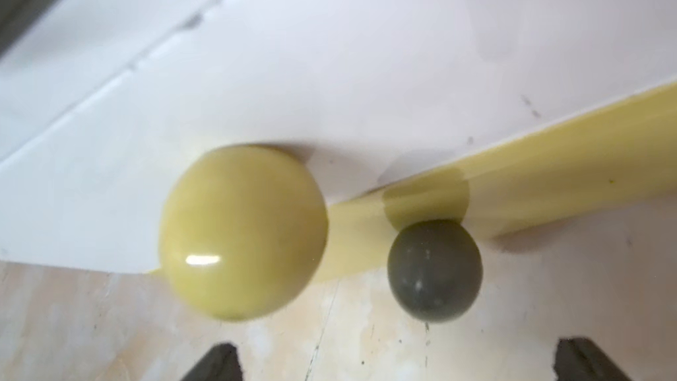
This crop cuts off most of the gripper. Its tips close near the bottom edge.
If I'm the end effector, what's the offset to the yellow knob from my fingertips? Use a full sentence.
Using the gripper's own axes, the move from the fingertips to the yellow knob is 0.025 metres left, 0.041 metres up and 0.005 metres back.

